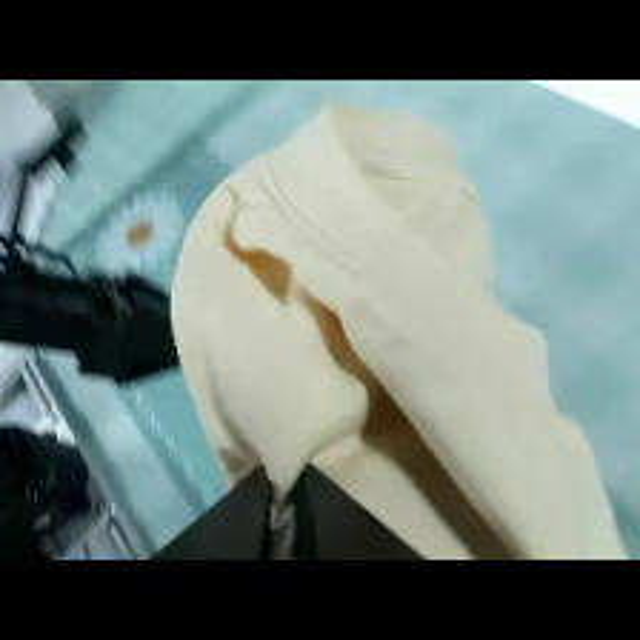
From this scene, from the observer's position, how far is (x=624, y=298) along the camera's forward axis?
51.1 centimetres

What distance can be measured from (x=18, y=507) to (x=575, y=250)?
53.2 centimetres

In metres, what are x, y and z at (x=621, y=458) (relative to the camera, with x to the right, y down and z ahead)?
(0.245, 0.073, 0.468)

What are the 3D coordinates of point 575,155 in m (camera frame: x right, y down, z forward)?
(0.261, -0.175, 0.575)

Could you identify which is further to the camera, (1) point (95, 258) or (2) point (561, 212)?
(1) point (95, 258)

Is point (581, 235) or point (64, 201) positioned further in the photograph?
point (64, 201)

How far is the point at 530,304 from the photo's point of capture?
1.783 feet

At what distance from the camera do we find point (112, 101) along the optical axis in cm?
92.4

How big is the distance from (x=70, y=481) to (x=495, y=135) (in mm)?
525

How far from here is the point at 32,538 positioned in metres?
0.606

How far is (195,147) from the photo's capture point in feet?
2.665

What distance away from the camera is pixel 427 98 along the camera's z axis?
0.673 metres

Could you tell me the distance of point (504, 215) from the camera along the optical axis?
588 millimetres

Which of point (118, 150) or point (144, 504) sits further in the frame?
point (118, 150)

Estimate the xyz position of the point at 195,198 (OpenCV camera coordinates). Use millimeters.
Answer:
(-97, -186, 776)

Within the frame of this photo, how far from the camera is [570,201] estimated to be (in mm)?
562

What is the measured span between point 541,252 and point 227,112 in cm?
43.5

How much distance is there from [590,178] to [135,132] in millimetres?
571

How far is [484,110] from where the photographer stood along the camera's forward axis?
2.089ft

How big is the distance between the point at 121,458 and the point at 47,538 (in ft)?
0.332

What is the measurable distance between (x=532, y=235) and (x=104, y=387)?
1.495 ft
